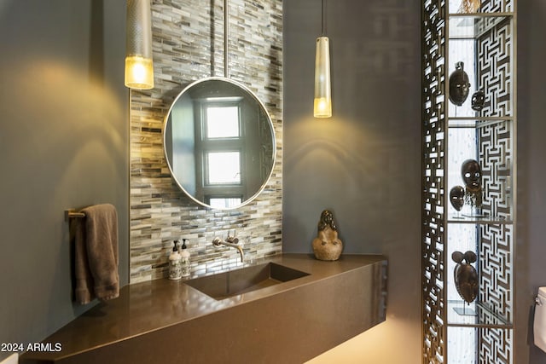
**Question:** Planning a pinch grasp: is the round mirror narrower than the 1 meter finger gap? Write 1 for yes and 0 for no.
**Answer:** 1

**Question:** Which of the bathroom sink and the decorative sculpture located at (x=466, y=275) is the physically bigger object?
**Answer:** The bathroom sink wins.

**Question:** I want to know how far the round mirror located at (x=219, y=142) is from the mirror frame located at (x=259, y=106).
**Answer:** roughly 0.32 meters

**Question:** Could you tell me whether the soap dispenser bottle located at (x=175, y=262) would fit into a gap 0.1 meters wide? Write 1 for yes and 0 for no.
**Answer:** 1

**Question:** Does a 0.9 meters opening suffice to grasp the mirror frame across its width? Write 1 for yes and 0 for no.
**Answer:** 1

